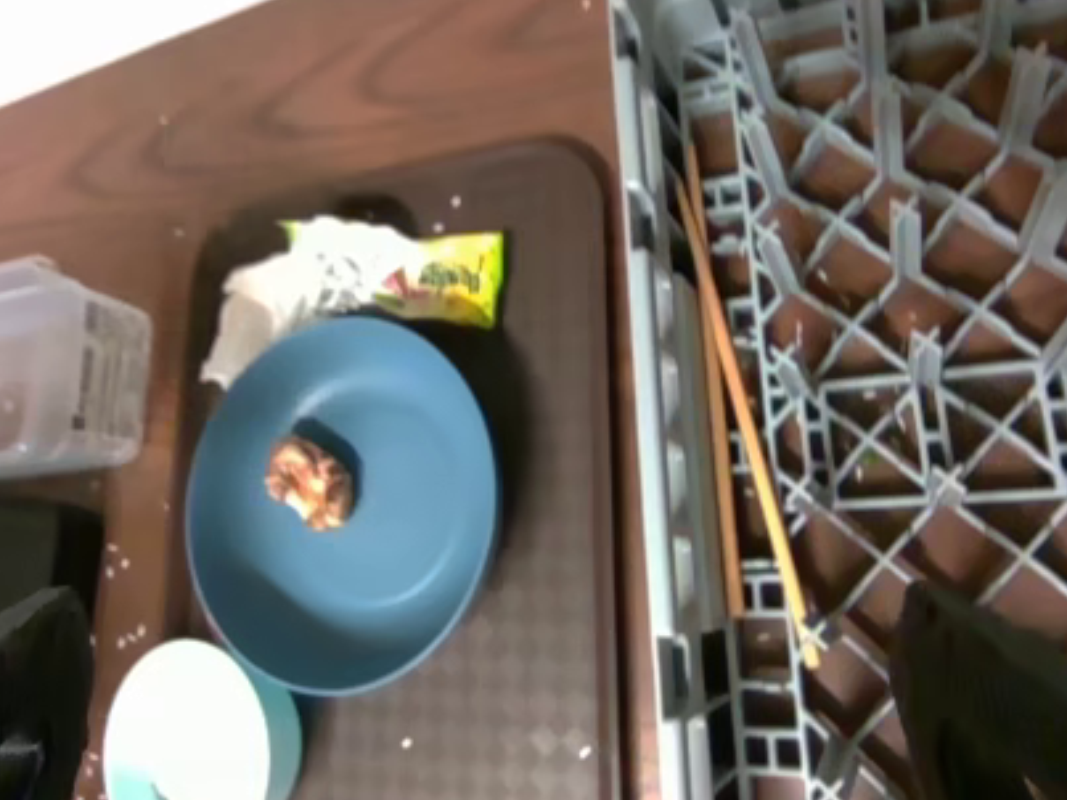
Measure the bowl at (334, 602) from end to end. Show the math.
Real span: about 20.3 cm
Edges: (341, 319), (341, 695)
Apparent span = 695 - 319 = 376 px
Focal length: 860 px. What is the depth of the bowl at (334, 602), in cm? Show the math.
Distance from the camera = focal length * real span / apparent span = 860 * 20.3 / 376 = 46.4 cm
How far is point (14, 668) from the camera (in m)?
0.078
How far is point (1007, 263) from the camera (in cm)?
38.9
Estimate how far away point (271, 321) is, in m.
0.558
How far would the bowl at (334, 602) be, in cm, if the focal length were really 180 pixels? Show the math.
Distance from the camera = focal length * real span / apparent span = 180 * 20.3 / 376 = 9.7 cm
